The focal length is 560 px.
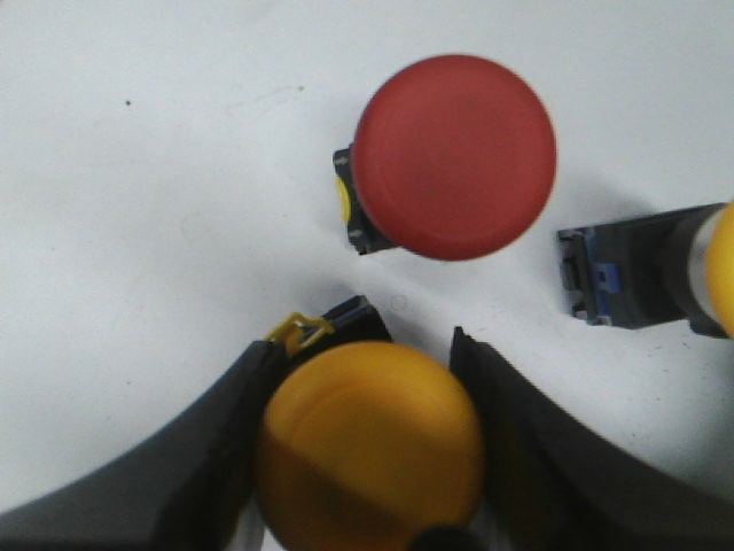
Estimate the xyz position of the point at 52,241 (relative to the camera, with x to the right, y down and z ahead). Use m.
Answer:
(-0.094, -0.002, 0.169)

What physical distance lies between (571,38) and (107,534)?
182mm

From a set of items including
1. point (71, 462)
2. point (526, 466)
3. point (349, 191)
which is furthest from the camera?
point (71, 462)

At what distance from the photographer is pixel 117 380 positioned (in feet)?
0.557

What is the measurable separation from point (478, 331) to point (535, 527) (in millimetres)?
100

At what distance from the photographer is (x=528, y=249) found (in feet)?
0.591

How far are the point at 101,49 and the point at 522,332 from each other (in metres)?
0.156

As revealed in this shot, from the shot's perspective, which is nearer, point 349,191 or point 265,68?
point 349,191

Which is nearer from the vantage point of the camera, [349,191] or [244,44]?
[349,191]

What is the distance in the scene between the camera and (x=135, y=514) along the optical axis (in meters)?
0.061

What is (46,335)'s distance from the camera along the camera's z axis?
169 mm

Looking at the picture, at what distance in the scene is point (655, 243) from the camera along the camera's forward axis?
0.467ft

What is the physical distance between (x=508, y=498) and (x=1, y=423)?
0.152 metres

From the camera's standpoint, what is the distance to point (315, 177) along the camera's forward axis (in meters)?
0.176

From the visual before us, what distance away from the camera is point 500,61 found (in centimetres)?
18.0

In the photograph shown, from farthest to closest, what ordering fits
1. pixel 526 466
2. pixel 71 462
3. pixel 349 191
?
pixel 71 462 → pixel 349 191 → pixel 526 466

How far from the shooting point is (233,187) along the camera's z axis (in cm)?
17.4

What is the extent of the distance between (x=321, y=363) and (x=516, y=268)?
0.097 metres

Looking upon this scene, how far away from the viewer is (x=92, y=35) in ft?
0.562

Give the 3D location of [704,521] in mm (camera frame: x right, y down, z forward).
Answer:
(37, 30, 62)

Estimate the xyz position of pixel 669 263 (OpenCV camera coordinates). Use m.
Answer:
(0.071, 0.003, 0.134)

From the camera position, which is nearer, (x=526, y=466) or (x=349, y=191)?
(x=526, y=466)

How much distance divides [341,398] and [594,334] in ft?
0.375
